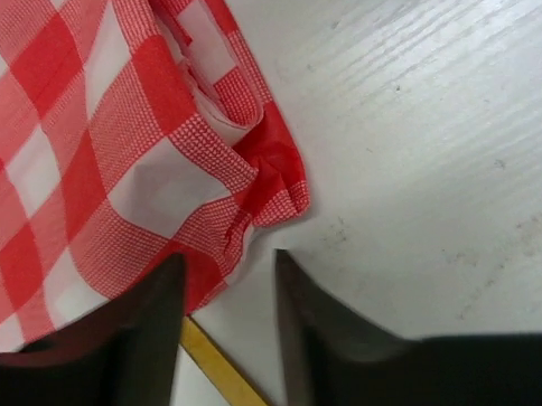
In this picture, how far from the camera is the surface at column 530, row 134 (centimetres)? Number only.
13
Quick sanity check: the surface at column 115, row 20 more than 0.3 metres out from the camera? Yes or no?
No.
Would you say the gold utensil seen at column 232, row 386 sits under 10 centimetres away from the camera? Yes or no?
No.
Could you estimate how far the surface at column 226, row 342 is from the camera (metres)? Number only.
0.18
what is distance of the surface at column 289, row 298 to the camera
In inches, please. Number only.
4
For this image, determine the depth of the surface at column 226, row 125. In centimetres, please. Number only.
13
